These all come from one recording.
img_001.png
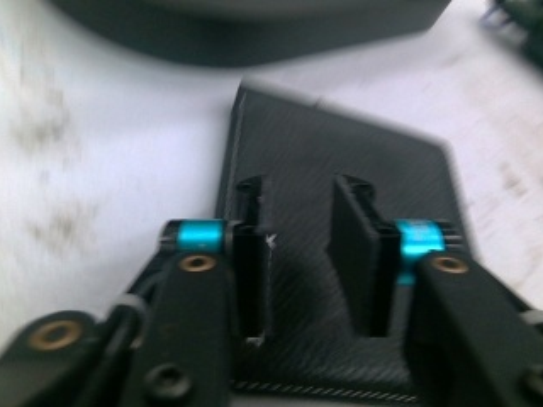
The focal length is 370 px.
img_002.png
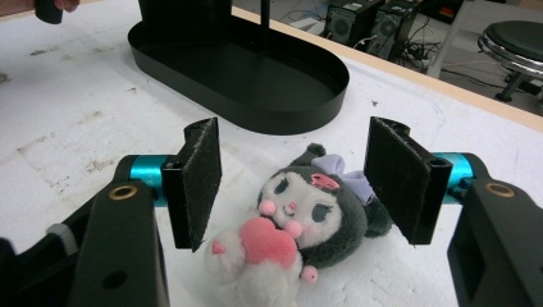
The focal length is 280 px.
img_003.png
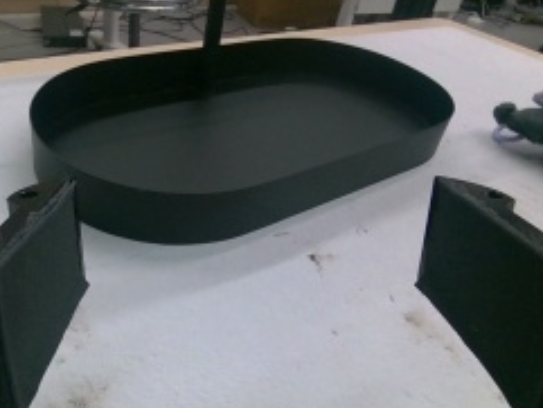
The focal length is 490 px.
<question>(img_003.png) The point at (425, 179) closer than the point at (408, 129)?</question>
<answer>yes</answer>
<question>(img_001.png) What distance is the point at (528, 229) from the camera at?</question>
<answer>18.6 cm</answer>
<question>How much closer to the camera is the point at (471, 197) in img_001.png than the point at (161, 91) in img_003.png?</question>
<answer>15.9 cm</answer>
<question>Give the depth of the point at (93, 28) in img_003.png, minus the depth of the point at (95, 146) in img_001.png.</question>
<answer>188.6 cm</answer>
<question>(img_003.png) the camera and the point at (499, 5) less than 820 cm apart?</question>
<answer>yes</answer>
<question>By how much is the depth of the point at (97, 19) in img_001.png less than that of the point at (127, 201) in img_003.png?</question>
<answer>6.3 cm</answer>
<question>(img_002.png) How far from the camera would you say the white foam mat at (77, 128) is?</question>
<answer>26.7 cm</answer>
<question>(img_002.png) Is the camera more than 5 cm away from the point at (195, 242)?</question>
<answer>yes</answer>
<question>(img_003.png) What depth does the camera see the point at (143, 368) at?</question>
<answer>17.3 cm</answer>
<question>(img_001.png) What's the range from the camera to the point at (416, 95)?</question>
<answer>21.7 cm</answer>
